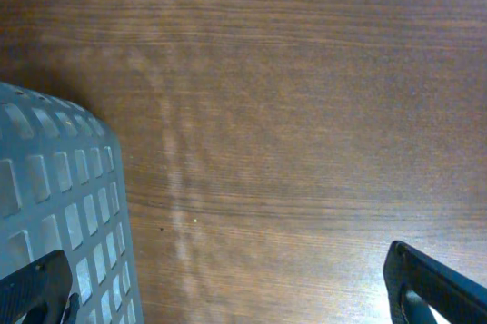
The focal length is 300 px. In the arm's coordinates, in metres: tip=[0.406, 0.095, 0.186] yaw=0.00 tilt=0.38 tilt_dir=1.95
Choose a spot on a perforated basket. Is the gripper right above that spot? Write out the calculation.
Perforated basket: at (11, 179)
Where the gripper would land: (248, 175)
Offset right in the picture ≈ -0.106 m
Offset up in the picture ≈ 0.019 m
Picture right, in the arm's axes = (cos(yaw), sin(yaw)) = (cos(0.00), sin(0.00)) = (1.000, 0.000)
Picture up, in the arm's axes = (-sin(yaw), cos(yaw)) = (0.000, 1.000)
Move = offset right × picture right + offset up × picture up = -0.106 × (1.000, 0.000) + 0.019 × (0.000, 1.000) = (-0.106, 0.019) m
Goal = tip + move = (0.406, 0.095) + (-0.106, 0.019) = (0.300, 0.114) m
Length of the move = √((-0.106)² + 0.019²) = 0.108 m
Lined up (within 0.02 m)? 0.108 ≥ 0.02, so no
